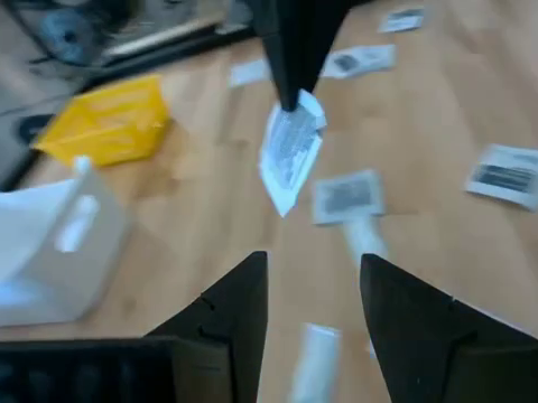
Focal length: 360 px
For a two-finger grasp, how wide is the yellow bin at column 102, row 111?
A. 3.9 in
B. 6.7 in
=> B
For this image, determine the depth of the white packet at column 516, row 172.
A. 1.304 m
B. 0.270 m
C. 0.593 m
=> B
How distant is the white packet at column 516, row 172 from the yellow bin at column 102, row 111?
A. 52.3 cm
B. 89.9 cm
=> A
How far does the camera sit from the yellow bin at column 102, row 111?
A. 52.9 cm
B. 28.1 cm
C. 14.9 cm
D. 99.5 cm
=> A
